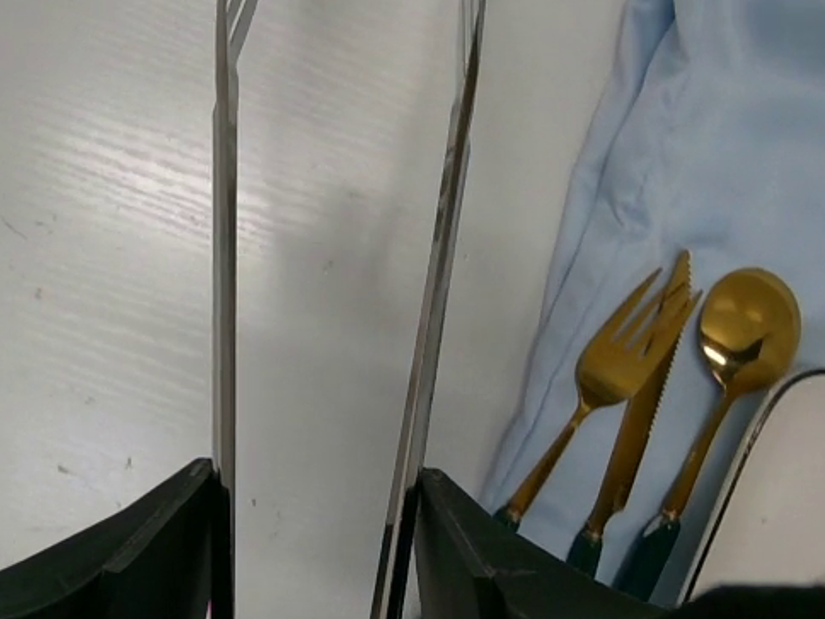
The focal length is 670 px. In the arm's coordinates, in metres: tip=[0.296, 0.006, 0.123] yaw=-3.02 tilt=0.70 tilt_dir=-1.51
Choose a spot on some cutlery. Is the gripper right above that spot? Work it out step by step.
Cutlery: at (752, 321)
Spot straight below the gripper: (312, 395)
Error right in the image: about 0.166 m
Error up in the image: about 0.029 m
Image right, in the arm's axes = (cos(yaw), sin(yaw)) = (cos(-3.02), sin(-3.02)) = (-0.993, -0.121)
Image up, in the arm's axes = (-sin(yaw), cos(yaw)) = (0.121, -0.993)
Move = error right * image right + error up * image up = 0.166 * (-0.993, -0.121) + 0.029 * (0.121, -0.993) = (-0.161, -0.049) m
Goal = tip + move = (0.296, 0.006) + (-0.161, -0.049) = (0.135, -0.043) m
Distance to move = sqrt((-0.161)^2 + (-0.049)^2) = 0.168 m
Lined up (within 0.02 m)? 0.168 >= 0.02, so no
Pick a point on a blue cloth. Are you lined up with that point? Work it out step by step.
Blue cloth: at (737, 145)
Spot straight below the gripper: (312, 395)
Error right in the image: about 0.151 m
Error up in the image: about 0.091 m
Image right, in the arm's axes = (cos(yaw), sin(yaw)) = (cos(-3.02), sin(-3.02)) = (-0.993, -0.121)
Image up, in the arm's axes = (-sin(yaw), cos(yaw)) = (0.121, -0.993)
Move = error right * image right + error up * image up = 0.151 * (-0.993, -0.121) + 0.091 * (0.121, -0.993) = (-0.139, -0.109) m
Goal = tip + move = (0.296, 0.006) + (-0.139, -0.109) = (0.157, -0.103) m
Distance to move = sqrt((-0.139)^2 + (-0.109)^2) = 0.177 m
Lined up (within 0.02 m)? 0.177 >= 0.02, so no
